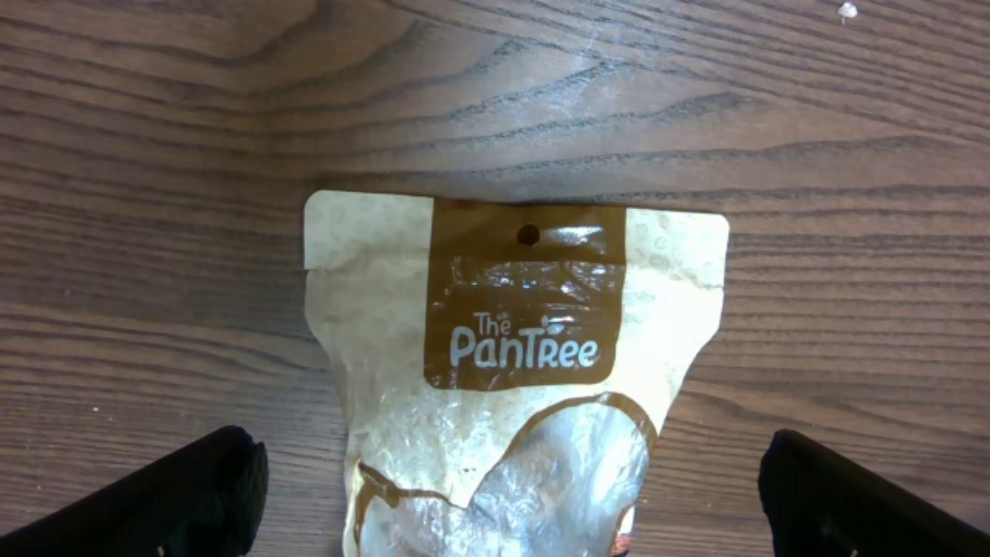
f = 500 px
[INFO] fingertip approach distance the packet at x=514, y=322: 7.8 cm.
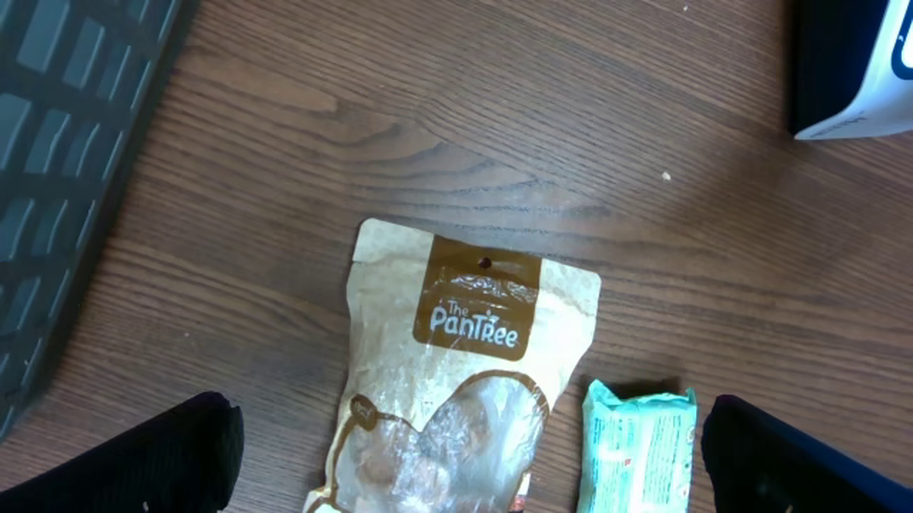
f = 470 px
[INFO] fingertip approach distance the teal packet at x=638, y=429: 14.1 cm.
